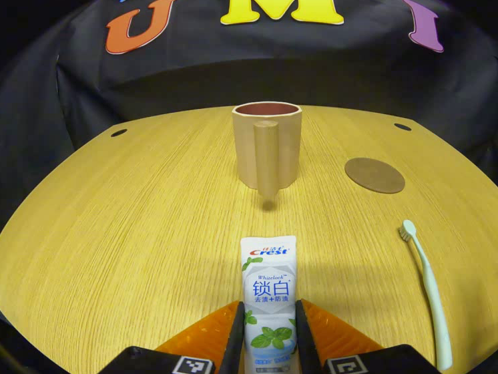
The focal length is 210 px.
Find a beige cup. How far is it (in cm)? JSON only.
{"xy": [260, 159], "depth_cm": 19.5}
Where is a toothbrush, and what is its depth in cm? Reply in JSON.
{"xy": [408, 229], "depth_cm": 19.6}
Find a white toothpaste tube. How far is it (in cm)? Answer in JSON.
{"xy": [269, 254], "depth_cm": 14.2}
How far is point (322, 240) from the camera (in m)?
0.204
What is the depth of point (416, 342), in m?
0.122
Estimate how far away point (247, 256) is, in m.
0.141
